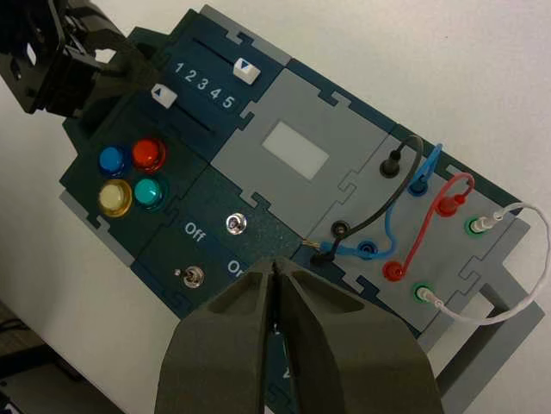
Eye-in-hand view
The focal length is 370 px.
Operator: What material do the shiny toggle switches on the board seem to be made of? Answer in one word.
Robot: Metal
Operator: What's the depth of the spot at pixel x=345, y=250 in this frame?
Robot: 25.4 cm.
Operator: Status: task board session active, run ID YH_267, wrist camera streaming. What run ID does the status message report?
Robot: The run ID reported is YH_267.
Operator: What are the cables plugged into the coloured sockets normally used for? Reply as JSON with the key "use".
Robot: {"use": "making electrical connections"}
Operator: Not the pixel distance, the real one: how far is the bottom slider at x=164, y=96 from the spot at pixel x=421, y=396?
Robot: 29.4 cm.
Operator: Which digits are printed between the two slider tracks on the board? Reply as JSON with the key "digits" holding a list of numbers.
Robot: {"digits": [1, 2, 3, 4, 5]}
